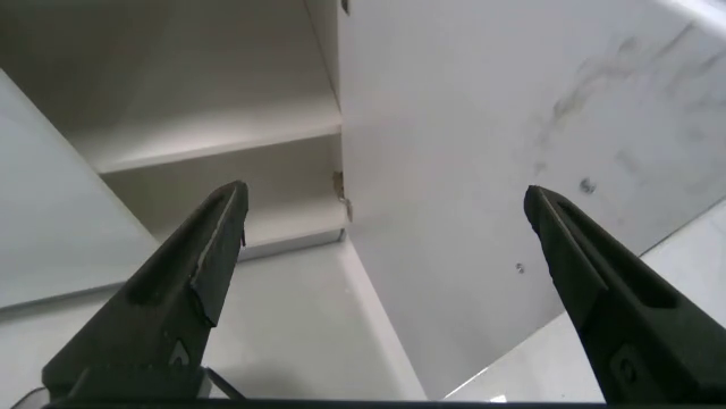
Query: Say which is nearer to the lens: the spot at pixel <342, 315> or the spot at pixel <640, 75>.
Result: the spot at pixel <640, 75>
Query: Say which is nearer to the lens: the spot at pixel <424, 244> or the spot at pixel <93, 278>.
Result: the spot at pixel <424, 244>
Query: Say which is nearer to the lens: the spot at pixel <639, 361> or the spot at pixel <297, 225>.
Result: the spot at pixel <639, 361>
Query: How far away does the spot at pixel <304, 259> sit from the point where this was shot?
Result: 86 cm
